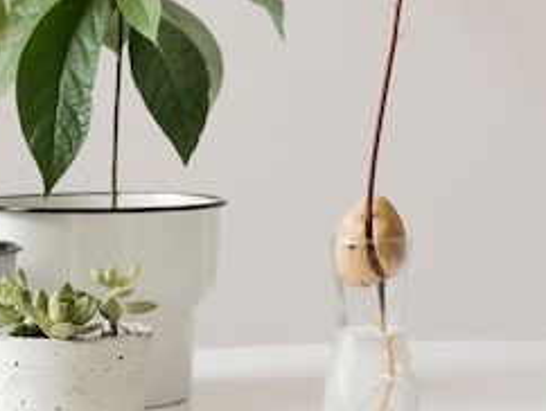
range the speckled concrete pot @ <66, 398> to the avocado seed @ <362, 251>: 0.16 metres
range the white ceramic pot @ <125, 245> to the glass vase @ <371, 387>: 0.25 metres
lens-to-glass vase @ <371, 387> distance: 1.33 metres
the avocado seed @ <362, 251> width (real): 0.04 metres
the white ceramic pot @ <125, 245> distance to camera: 1.53 metres
the avocado seed @ <362, 251> camera distance: 1.35 metres
the speckled concrete pot @ <66, 398> range from camera: 1.37 metres
